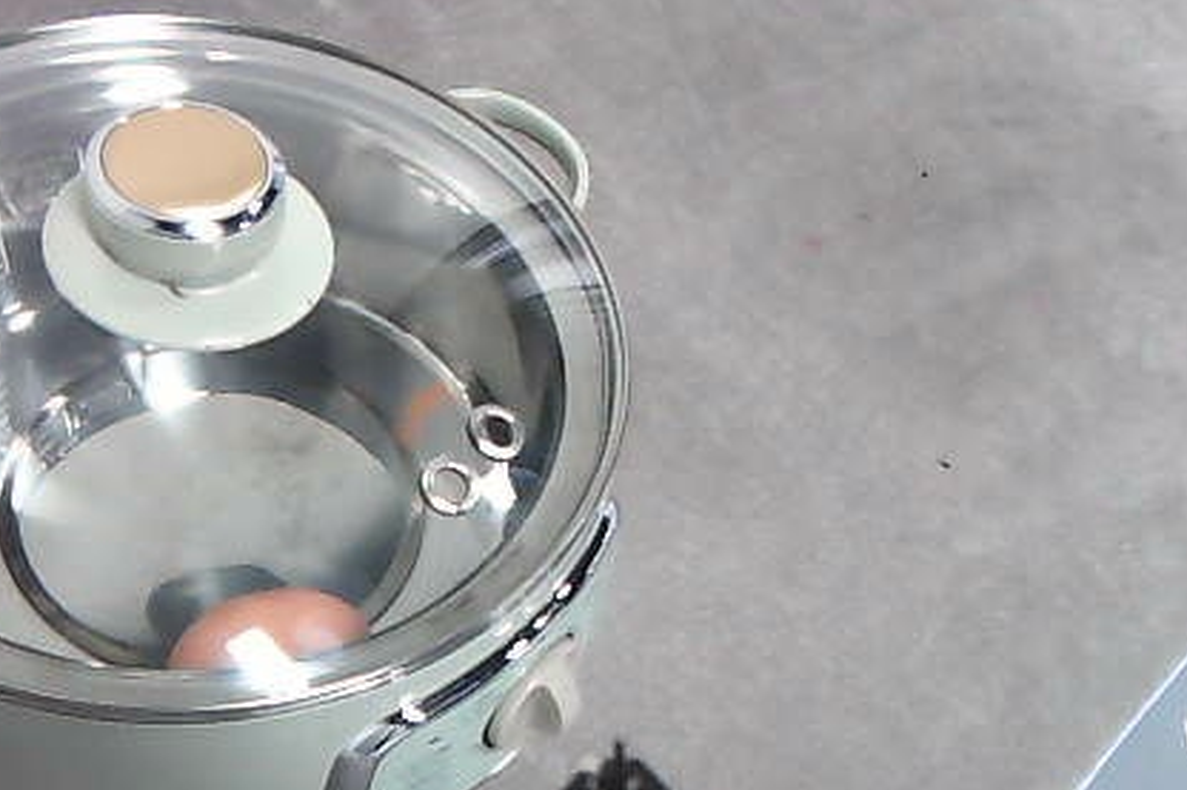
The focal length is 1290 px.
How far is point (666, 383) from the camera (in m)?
0.564
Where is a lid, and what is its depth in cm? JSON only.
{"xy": [152, 434], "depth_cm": 47.2}
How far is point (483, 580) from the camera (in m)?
0.339
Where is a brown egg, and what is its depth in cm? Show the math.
Position in the image: (303, 620)
Edges: (177, 639), (360, 611)
Apparent size = √((360 − 177)² + (639 − 611)²) = 185 px
True size ≈ 5.4 cm
Depth = focal length × true size / apparent size = 1290 × 5.4 / 185 = 37.7 cm
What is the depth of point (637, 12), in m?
0.696
